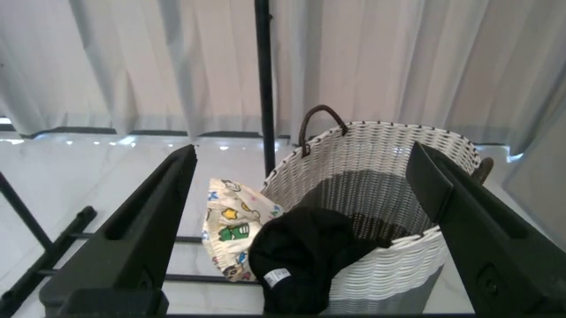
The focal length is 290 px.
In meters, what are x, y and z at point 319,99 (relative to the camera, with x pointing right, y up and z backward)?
(0.184, 0.283, -1.356)

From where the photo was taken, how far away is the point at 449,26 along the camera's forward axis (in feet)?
3.653

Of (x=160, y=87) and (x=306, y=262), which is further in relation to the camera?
(x=160, y=87)

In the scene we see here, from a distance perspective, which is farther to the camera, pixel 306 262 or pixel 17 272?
pixel 17 272

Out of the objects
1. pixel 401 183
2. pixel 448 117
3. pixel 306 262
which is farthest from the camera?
pixel 448 117

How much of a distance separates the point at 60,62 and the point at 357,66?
1428 millimetres

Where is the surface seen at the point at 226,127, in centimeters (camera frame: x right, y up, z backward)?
(-28.2, 16.6, -150.8)

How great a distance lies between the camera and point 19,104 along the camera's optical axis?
146.4 centimetres

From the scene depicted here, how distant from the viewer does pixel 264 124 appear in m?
0.601

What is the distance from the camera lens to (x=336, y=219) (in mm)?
395

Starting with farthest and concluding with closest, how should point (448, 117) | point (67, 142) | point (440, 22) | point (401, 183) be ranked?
point (67, 142), point (448, 117), point (440, 22), point (401, 183)

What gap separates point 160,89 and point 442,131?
51.03 inches

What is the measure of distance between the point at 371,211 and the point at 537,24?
1021mm

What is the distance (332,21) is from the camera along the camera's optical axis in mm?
1163

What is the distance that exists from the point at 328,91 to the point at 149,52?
0.861 metres

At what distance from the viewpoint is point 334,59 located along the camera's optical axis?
4.111 ft

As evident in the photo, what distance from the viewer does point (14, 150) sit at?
1.404 m

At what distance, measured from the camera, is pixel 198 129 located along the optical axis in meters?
1.492

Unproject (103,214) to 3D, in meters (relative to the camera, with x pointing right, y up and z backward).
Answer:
(-0.664, -0.205, -1.067)

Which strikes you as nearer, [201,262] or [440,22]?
[201,262]

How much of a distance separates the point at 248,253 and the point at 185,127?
1257 millimetres

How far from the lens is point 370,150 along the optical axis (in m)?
0.718

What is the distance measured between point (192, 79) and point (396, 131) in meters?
1.045
